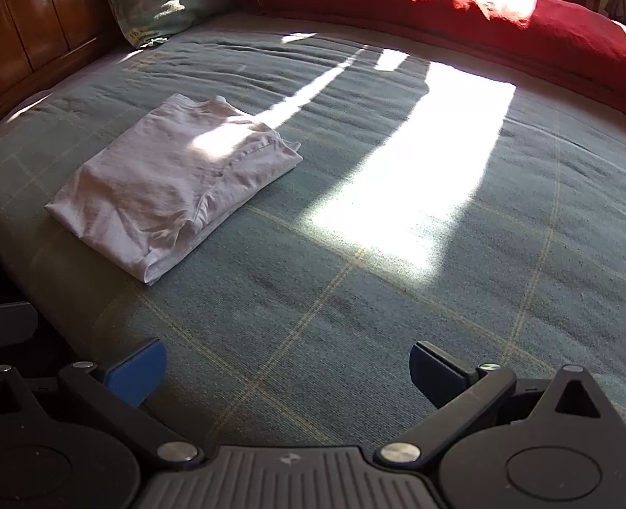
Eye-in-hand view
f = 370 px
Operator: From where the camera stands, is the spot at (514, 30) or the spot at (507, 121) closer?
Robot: Out of the spot at (514, 30) and the spot at (507, 121), closest to the camera is the spot at (507, 121).
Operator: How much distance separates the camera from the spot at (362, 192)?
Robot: In this image, the depth of the spot at (362, 192) is roughly 408 millimetres.
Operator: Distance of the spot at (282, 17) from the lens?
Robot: The distance from the camera to the spot at (282, 17) is 908 millimetres.
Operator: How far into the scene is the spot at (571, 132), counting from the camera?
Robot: The spot at (571, 132) appears at a camera distance of 503 millimetres.
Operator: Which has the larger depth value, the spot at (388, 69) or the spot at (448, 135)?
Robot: Of the spot at (388, 69) and the spot at (448, 135), the more distant from the viewpoint is the spot at (388, 69).
